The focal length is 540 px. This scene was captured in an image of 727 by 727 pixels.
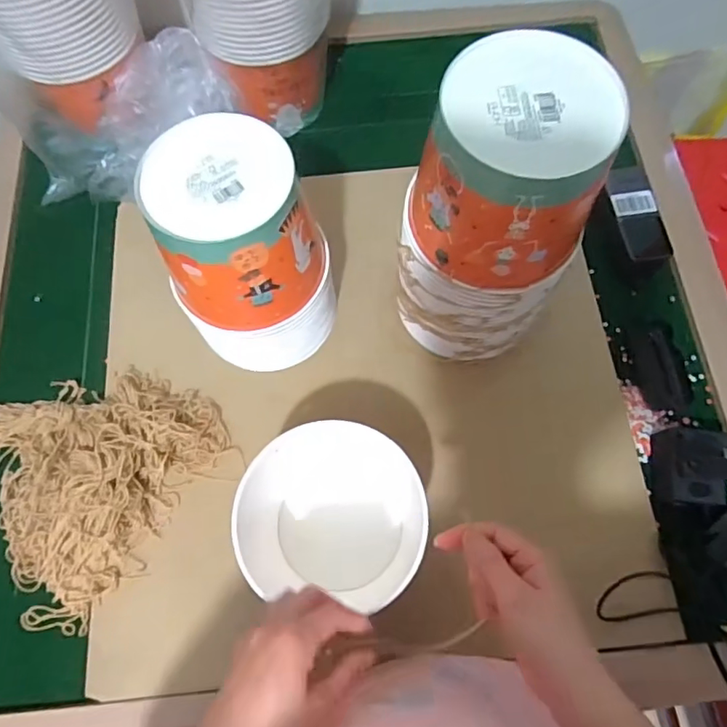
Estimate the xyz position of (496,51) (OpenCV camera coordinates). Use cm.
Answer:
(9.7, -22.7, 39.7)

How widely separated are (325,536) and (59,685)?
40.7cm

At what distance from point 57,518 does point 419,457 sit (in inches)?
15.21

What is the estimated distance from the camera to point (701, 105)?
3.775 feet

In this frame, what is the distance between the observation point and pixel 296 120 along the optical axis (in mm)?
759

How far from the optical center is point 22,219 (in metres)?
0.725

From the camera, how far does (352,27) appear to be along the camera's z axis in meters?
0.845

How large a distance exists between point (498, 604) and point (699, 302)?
0.499 meters

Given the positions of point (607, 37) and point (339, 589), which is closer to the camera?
point (339, 589)

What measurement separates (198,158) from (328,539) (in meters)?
0.391

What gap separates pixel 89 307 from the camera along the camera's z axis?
69.4 centimetres

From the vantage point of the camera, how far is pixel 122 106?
0.661m

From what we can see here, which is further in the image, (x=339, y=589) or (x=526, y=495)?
(x=526, y=495)

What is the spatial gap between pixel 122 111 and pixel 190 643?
61.6cm

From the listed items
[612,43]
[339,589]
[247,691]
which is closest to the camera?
[247,691]

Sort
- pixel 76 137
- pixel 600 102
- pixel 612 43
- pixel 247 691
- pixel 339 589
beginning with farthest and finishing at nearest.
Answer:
pixel 612 43 > pixel 76 137 > pixel 339 589 > pixel 600 102 > pixel 247 691

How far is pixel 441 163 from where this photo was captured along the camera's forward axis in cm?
39.7

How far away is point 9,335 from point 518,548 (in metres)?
0.653

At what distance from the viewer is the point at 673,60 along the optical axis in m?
1.112

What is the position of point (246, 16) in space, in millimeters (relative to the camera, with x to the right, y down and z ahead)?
(-125, -372, 584)

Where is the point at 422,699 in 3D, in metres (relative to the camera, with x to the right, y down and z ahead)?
(0.041, 0.237, 0.384)

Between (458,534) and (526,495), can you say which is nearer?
(458,534)

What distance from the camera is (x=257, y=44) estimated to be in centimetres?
61.8
